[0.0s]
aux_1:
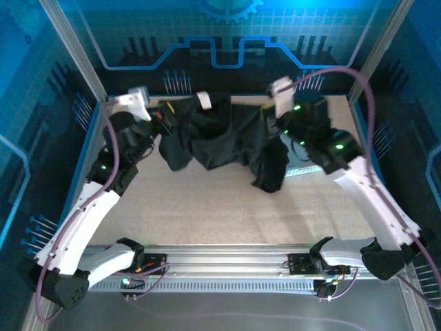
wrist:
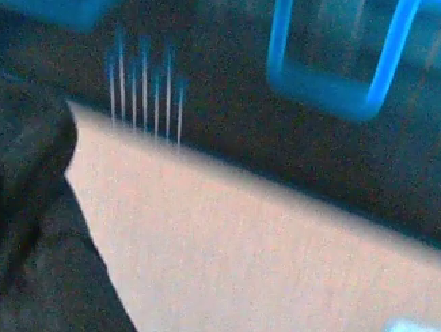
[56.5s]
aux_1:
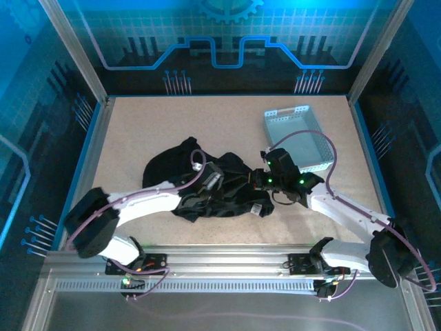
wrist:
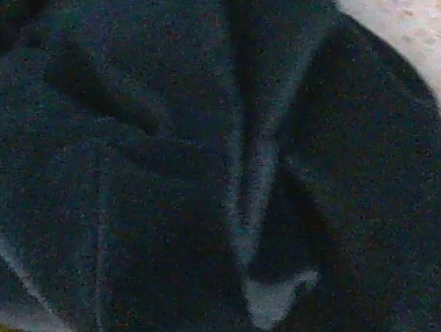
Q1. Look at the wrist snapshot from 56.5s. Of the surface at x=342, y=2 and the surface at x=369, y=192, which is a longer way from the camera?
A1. the surface at x=342, y=2

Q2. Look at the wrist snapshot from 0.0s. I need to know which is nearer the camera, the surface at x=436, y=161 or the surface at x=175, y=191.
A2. the surface at x=436, y=161

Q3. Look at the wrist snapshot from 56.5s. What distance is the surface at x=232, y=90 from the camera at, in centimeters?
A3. around 19 centimeters

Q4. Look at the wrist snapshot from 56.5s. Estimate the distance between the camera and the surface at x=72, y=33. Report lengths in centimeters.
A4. around 22 centimeters

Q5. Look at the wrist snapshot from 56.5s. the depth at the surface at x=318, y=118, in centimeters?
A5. around 20 centimeters

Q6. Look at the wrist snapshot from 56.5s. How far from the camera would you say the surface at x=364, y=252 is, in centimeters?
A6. around 18 centimeters

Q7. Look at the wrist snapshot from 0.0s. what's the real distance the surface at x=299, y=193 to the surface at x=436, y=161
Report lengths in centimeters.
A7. around 18 centimeters

